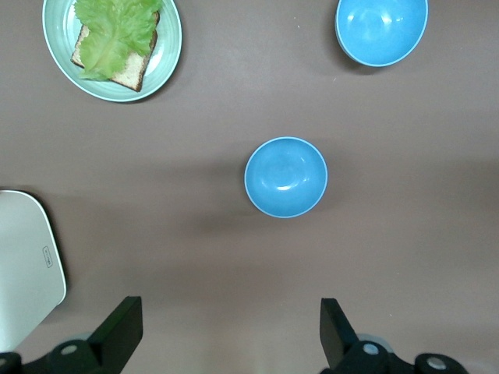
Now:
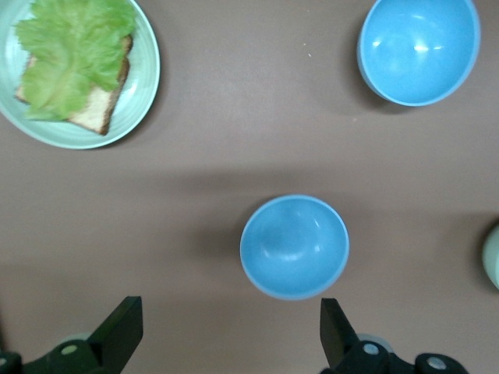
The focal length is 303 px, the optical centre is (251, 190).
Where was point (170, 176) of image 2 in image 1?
[189, 124]
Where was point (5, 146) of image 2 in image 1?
[62, 100]
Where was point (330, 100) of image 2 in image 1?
[314, 63]
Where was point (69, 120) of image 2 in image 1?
[112, 79]
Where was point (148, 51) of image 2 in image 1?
[172, 23]
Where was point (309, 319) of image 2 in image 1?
[299, 240]
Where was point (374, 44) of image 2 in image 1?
[349, 18]
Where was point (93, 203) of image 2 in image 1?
[130, 146]
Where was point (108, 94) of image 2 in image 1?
[142, 58]
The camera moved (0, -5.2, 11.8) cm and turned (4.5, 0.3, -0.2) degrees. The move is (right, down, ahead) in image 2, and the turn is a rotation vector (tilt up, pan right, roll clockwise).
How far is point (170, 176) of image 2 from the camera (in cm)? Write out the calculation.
Match in image 1: (189, 124)
Lens distortion: small
Without the rotation = (189, 124) rotated by (-4.5, -0.3, 0.2) degrees = (188, 148)
Shift in y = 148 − 176 = -28 px
Pixels from centre = 148 − 190 = -42 px
Depth = (focal length × move down − pixels from centre × move ahead) / shift = (303 × (-5.2) − (-42) × 11.8) / (-28) = (-1575.6 − (-495.6)) / (-28) = -1080 / (-28) = 38.6 cm
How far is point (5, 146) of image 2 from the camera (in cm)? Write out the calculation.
Match in image 1: (62, 100)
Lens distortion: small
Without the rotation = (62, 100) rotated by (-4.5, -0.3, 0.2) degrees = (64, 124)
Shift in x = 64 − 5 = 59 px
Pixels from centre = 64 − 251 = -187 px
Depth = (focal length × move right − pixels from centre × move ahead) / shift = (303 × 0 − (-187) × 11.8) / 59 = (0 − (-2206.6)) / 59 = 2206.6 / 59 = 37.4 cm
